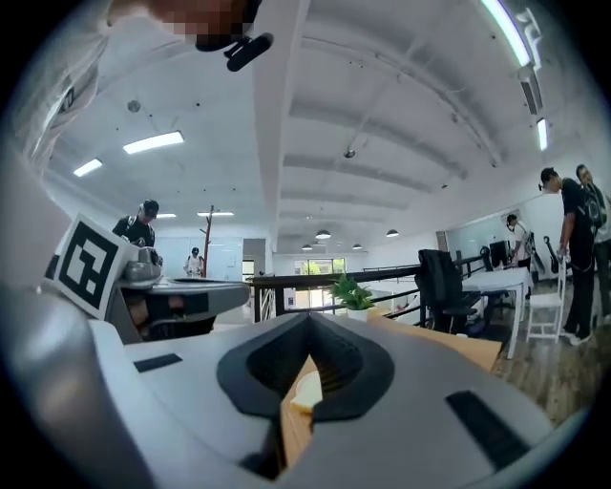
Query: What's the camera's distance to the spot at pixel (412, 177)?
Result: roughly 3705 mm
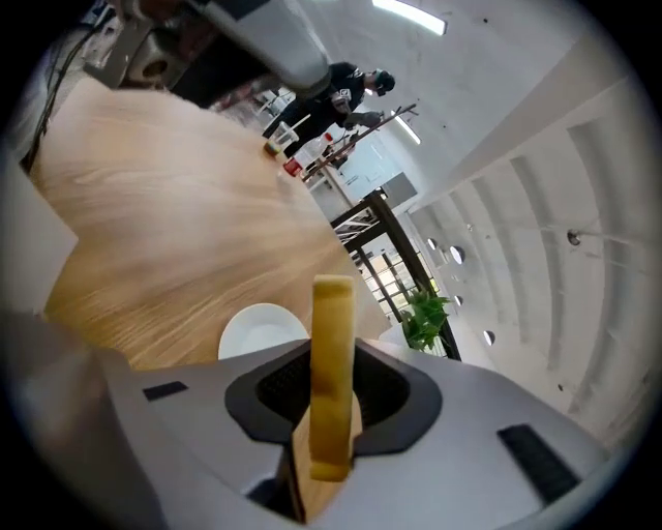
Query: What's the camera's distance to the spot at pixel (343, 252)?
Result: roughly 670 mm
